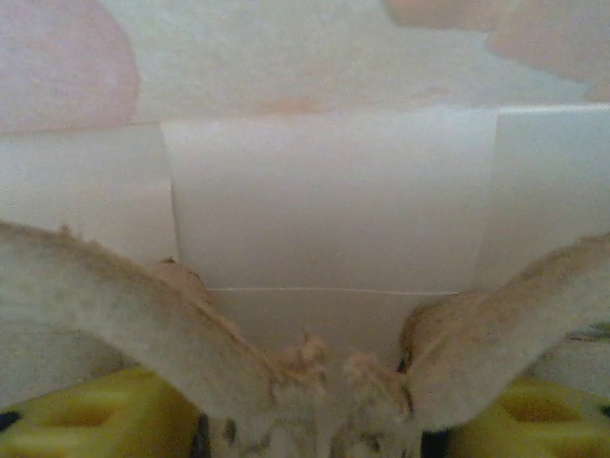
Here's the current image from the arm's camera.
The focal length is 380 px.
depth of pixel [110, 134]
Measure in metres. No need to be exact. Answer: 0.08 metres
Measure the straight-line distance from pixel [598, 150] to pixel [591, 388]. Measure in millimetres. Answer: 47 millimetres
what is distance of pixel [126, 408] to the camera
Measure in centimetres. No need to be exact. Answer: 6 centimetres
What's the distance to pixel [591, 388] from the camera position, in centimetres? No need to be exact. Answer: 7 centimetres
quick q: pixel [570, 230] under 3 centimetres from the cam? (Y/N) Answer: N
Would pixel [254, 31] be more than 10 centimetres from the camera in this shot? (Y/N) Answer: N
